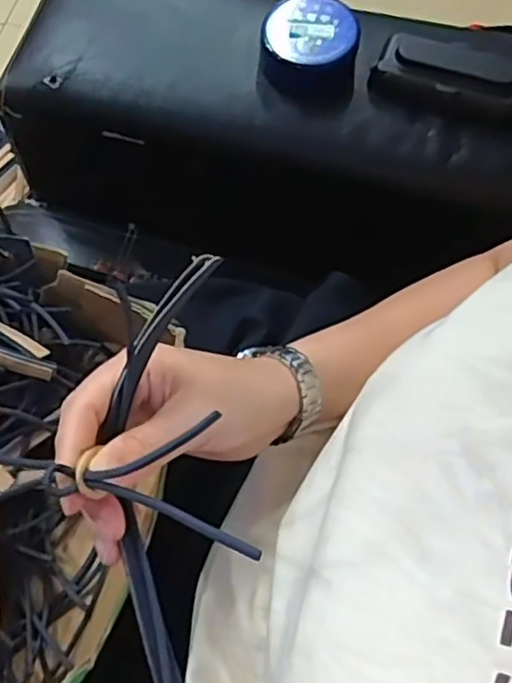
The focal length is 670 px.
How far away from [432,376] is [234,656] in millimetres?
180

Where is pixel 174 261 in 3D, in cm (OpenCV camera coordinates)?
(-8.0, -7.8, 61.4)

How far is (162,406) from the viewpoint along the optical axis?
29.8 centimetres

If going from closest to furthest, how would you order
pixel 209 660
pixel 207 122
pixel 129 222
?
pixel 209 660 → pixel 207 122 → pixel 129 222

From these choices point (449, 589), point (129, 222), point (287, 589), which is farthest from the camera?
point (129, 222)

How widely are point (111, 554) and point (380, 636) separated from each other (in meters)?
0.12

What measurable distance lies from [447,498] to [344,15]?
1.180ft

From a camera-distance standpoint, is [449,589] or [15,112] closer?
[449,589]

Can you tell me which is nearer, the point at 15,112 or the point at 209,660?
the point at 209,660

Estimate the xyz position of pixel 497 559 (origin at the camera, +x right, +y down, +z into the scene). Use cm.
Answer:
(7.7, 7.0, 23.9)

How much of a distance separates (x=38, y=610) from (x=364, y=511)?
0.714 ft

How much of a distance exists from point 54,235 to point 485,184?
0.38 metres

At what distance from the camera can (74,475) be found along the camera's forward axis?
271 millimetres

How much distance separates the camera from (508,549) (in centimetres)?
23.8

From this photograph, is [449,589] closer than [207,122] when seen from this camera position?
Yes

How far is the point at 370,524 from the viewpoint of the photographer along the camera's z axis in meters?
0.27

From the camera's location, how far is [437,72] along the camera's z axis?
465 mm

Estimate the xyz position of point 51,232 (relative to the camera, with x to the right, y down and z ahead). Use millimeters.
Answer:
(-199, -107, 612)

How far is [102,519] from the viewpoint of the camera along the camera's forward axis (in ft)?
0.94

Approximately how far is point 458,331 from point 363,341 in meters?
0.10

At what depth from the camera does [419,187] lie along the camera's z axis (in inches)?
19.18

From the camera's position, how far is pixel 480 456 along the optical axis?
25.5cm

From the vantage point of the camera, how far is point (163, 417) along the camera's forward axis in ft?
0.96
